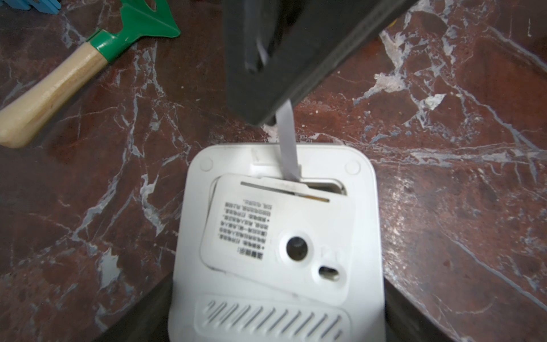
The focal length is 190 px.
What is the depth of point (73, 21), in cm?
18.6
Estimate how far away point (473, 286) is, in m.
0.11
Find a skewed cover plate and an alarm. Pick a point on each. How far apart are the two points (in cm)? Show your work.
Skewed cover plate: pixel (310, 225), depth ≈ 7.6 cm
Alarm: pixel (278, 236), depth ≈ 7.7 cm
Gap across the image ≈ 1.3 cm
Depth gap = 7.7 − 7.6 = 0.1 cm
Straight-line distance = √(gap across the image² + depth gap²) = √(1.3² + 0.1²) = 1.3 cm
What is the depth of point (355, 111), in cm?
14.1
